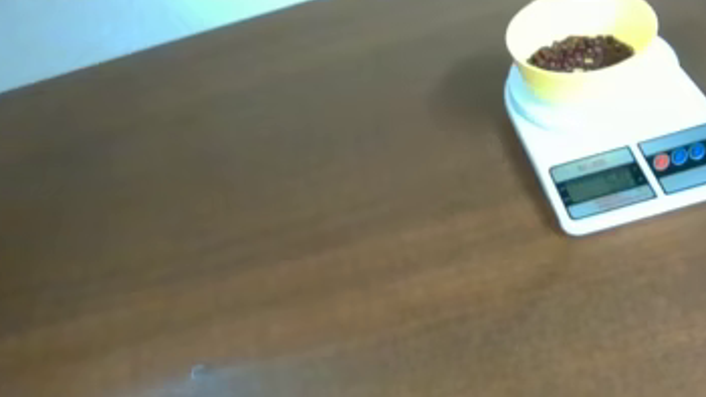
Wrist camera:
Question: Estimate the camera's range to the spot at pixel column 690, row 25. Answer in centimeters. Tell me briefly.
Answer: 63.5cm, roughly.

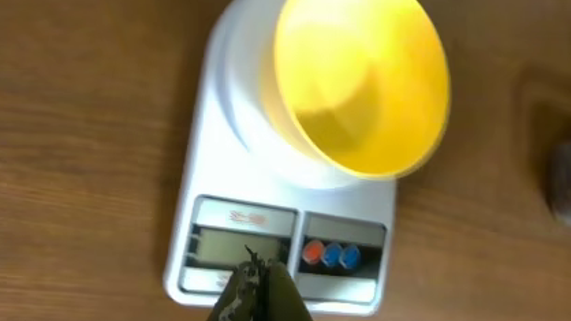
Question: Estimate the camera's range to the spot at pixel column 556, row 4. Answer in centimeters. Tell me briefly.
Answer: 50.1cm, roughly.

